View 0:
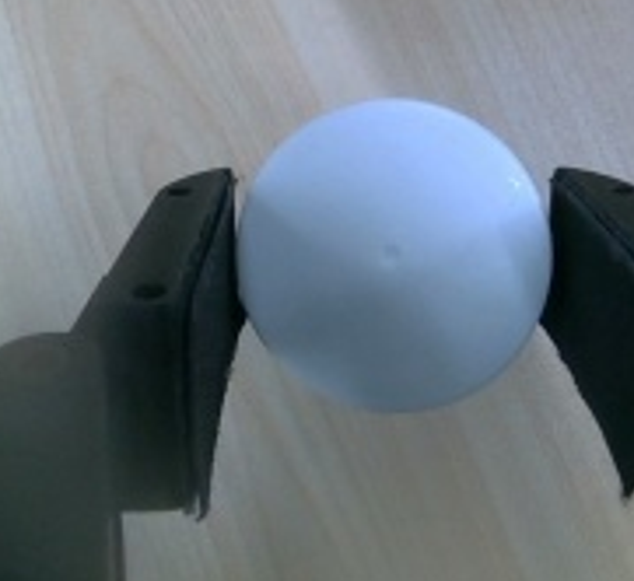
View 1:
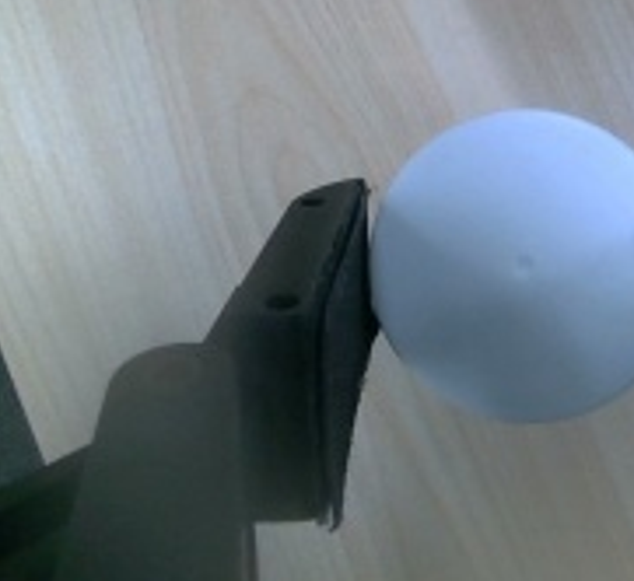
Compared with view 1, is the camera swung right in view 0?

Yes.

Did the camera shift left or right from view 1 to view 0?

Right.

